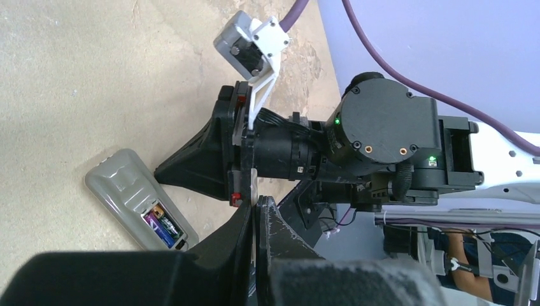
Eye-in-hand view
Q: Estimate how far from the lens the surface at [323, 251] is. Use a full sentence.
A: The camera is separated from the surface at [323, 251] by 56 centimetres.
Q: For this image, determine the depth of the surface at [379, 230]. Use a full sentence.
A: The z-distance from the camera to the surface at [379, 230] is 88 centimetres.
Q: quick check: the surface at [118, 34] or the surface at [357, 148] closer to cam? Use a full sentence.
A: Of the surface at [118, 34] and the surface at [357, 148], the lower depth value goes to the surface at [357, 148].
